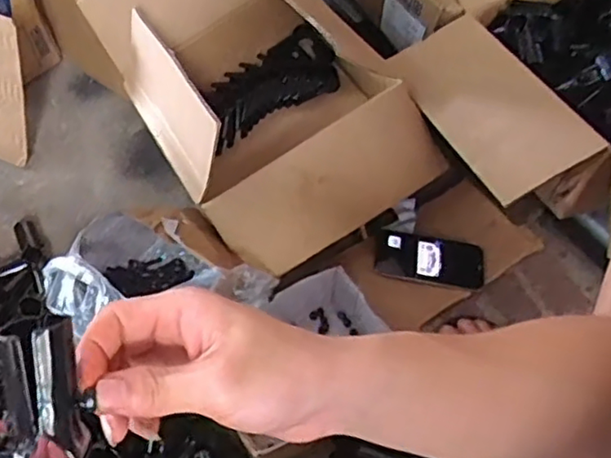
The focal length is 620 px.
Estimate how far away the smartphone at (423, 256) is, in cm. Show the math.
Edge pixels: (375, 250), (485, 270)
Real span across the view: about 15.7 cm
Apparent span = sqrt((485 - 375)^2 + (270 - 250)^2) = 112 px
Distance = focal length * real span / apparent span = 620 * 15.7 / 112 = 86.9 cm
